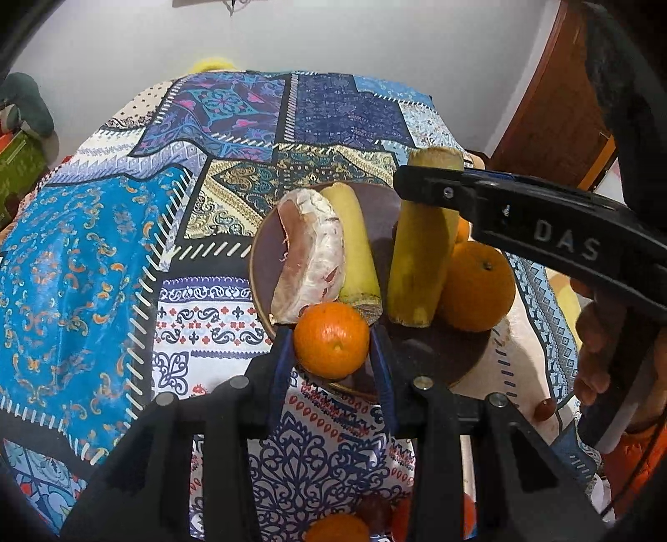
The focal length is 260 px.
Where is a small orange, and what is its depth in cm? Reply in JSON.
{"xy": [332, 335], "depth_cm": 10.8}
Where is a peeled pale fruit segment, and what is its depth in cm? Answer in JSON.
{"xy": [313, 269], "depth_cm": 12.8}
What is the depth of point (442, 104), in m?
1.316
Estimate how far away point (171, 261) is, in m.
0.166
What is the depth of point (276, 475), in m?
0.105
